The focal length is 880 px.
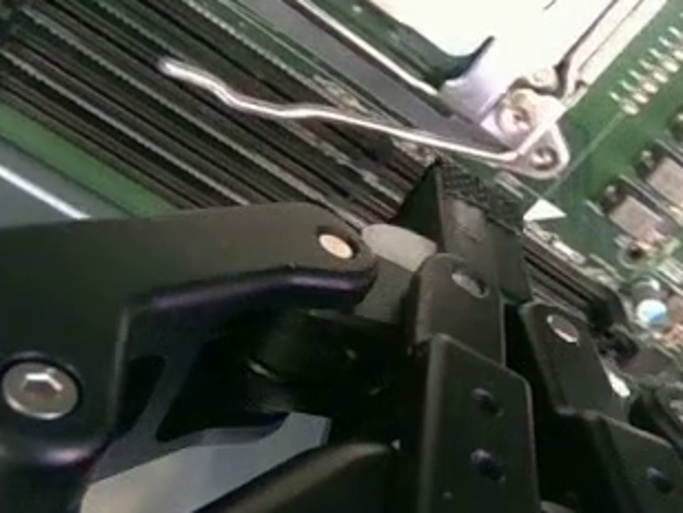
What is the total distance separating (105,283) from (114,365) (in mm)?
12

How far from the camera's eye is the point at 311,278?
0.11 metres

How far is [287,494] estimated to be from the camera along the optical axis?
0.08 metres

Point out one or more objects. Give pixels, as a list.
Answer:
- thin wire lever [284, 112]

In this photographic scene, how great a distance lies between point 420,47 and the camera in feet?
0.55

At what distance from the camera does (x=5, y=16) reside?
0.16 meters

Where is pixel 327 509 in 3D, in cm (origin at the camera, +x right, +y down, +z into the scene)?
(-0.1, 2.3, 7.9)

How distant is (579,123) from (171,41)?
8.2 centimetres

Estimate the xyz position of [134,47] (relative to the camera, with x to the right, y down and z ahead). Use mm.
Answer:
(-39, -40, 170)

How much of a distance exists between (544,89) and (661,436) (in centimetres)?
8.0

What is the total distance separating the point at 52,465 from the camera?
0.07 m

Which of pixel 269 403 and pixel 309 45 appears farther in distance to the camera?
pixel 309 45

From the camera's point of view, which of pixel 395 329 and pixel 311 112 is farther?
pixel 311 112

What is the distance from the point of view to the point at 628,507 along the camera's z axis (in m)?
0.09

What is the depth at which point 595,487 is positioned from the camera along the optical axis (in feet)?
0.30

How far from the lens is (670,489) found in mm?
91

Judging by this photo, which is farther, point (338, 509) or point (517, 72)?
point (517, 72)

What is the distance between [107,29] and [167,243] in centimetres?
8.5
